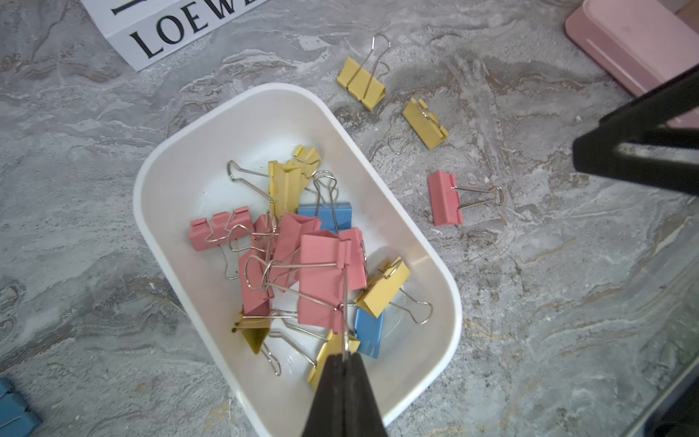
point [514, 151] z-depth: 10.6 in
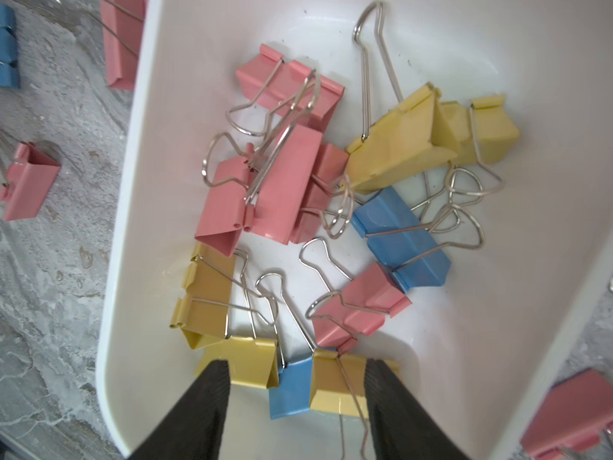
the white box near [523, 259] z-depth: 4.1 in
